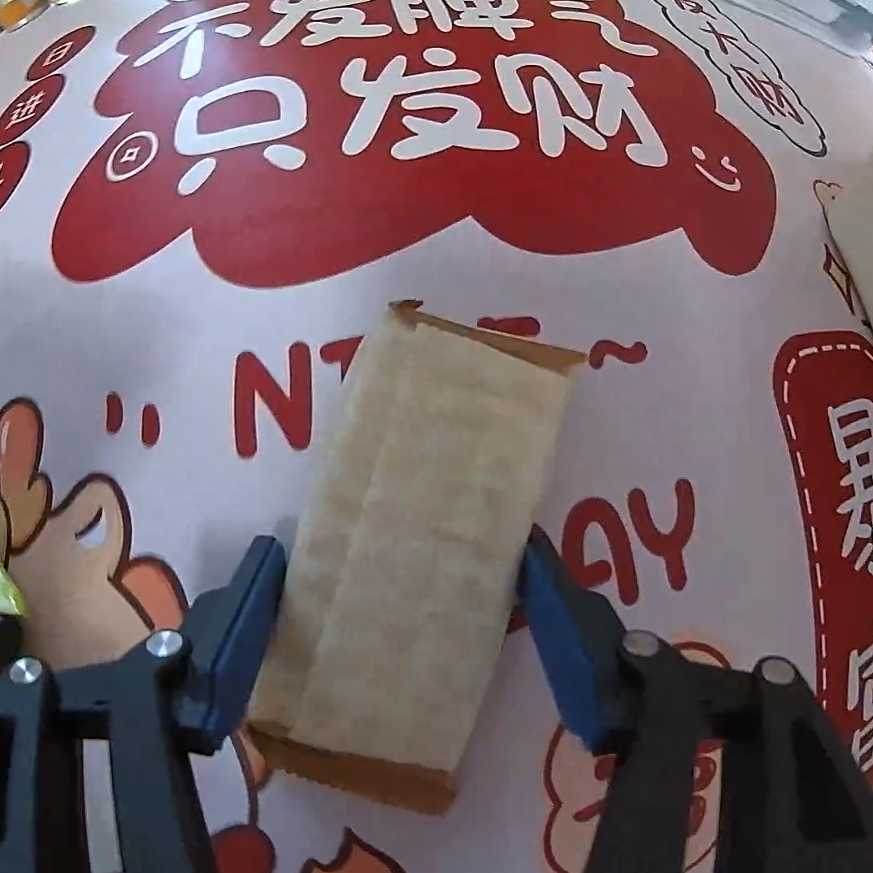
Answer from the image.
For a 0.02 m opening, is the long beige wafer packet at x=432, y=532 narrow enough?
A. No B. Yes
A.
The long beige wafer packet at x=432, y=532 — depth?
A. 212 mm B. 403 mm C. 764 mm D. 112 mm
D.
